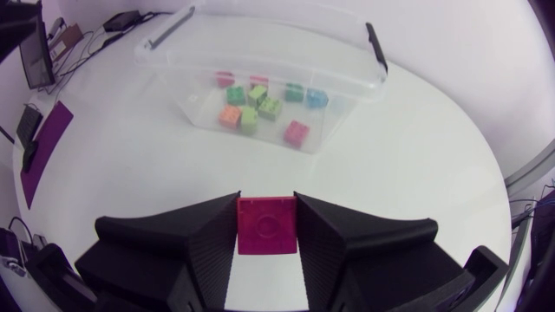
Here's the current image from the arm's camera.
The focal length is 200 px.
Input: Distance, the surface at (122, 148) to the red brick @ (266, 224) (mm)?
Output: 359 mm or so.
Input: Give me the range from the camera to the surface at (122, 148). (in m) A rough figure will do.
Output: It's about 0.31 m away.
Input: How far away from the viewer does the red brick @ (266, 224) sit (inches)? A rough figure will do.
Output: 4 in, roughly.
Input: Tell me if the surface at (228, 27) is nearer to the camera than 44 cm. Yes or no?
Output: yes
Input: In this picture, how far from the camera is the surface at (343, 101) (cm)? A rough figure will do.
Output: I'd estimate 18 cm.
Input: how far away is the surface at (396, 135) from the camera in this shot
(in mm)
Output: I'd say 333 mm.
